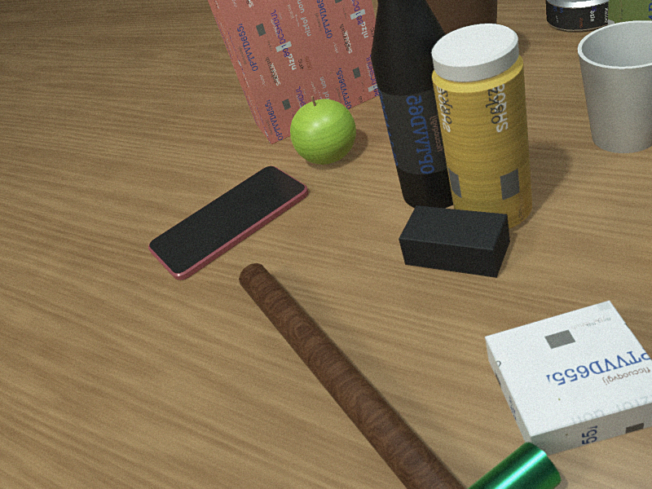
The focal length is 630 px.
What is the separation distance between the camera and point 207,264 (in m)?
0.58

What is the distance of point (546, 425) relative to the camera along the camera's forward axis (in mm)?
351

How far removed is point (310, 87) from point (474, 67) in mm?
301

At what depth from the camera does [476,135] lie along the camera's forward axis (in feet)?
1.46

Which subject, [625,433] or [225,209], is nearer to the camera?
[625,433]

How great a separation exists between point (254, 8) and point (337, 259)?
268mm

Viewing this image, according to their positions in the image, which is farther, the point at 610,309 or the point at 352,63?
the point at 352,63

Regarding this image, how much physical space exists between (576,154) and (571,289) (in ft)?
0.53

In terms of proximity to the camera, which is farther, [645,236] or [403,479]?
[645,236]

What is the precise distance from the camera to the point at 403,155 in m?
0.52

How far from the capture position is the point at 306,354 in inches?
17.36

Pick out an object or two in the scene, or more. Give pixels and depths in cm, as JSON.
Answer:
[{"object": "box", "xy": [455, 240], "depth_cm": 47.2}, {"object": "jar", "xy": [484, 120], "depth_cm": 43.6}, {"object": "cup", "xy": [618, 87], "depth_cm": 49.4}]

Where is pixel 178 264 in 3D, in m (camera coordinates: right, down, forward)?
(-0.134, 0.018, 0.576)

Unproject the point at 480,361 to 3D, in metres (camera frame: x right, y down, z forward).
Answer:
(0.104, 0.079, 0.425)

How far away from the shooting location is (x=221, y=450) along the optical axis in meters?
0.43

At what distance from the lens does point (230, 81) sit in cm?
85.9

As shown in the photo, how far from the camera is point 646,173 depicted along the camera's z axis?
516 millimetres

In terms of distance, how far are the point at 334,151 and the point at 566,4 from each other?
1.049 feet
